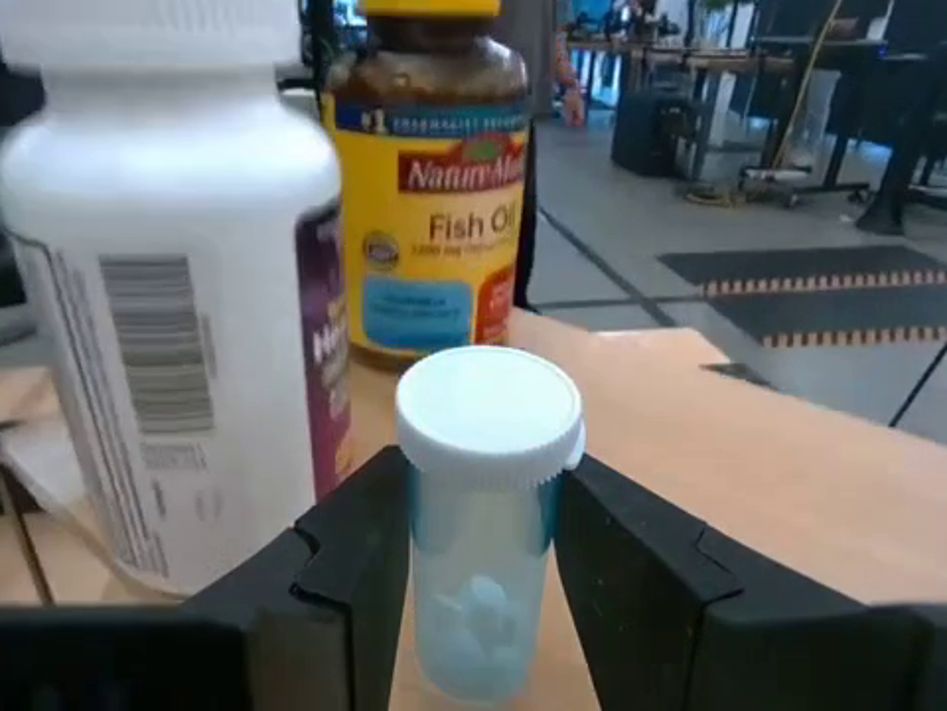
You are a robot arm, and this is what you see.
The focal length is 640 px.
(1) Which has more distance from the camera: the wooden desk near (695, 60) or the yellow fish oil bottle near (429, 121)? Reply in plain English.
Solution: My answer is the wooden desk.
